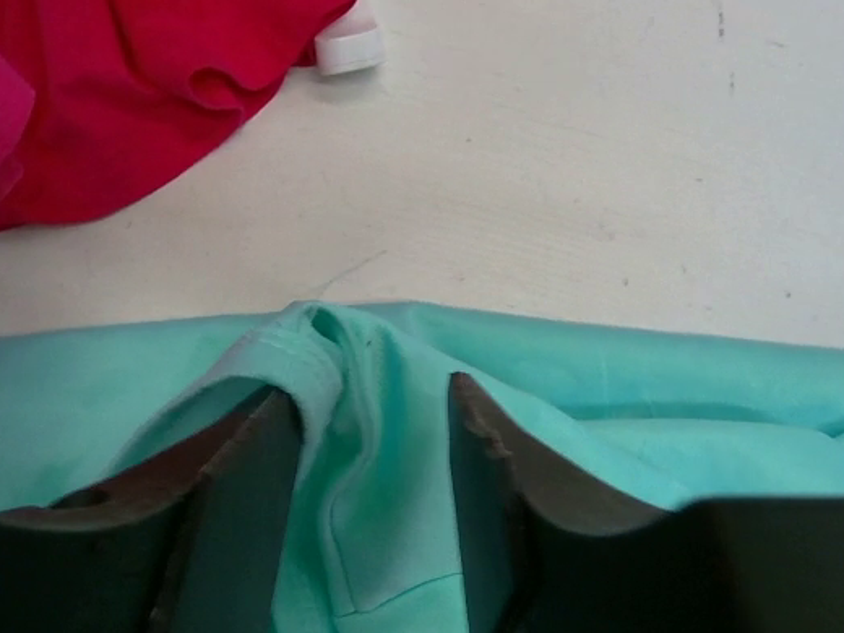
<question>How far forward is the red garment at <153, 31>, measured from the fingertips along where the gripper points? (Unit: cm) Tell me briefly.</question>
<answer>About 16.7 centimetres along the axis.</answer>
<question>Give me the side offset to the red garment at <153, 31>, measured from the fingertips. (Unit: cm) Tell me briefly.</question>
<answer>Roughly 9.5 centimetres left for the red garment at <153, 31>.</answer>
